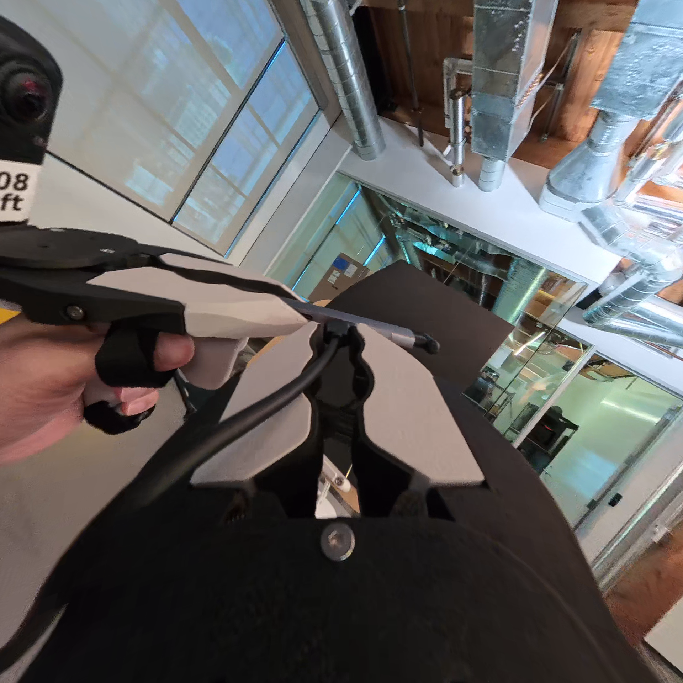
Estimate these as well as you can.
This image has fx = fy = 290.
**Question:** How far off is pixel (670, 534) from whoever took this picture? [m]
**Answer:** 1.93

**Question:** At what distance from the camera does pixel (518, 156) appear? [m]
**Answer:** 2.71

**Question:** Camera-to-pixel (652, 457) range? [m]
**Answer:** 2.94

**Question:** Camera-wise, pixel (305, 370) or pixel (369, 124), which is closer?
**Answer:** pixel (305, 370)

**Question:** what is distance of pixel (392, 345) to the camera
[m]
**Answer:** 0.11

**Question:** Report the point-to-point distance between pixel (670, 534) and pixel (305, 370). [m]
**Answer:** 3.16

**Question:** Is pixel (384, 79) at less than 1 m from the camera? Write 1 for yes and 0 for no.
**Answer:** 0

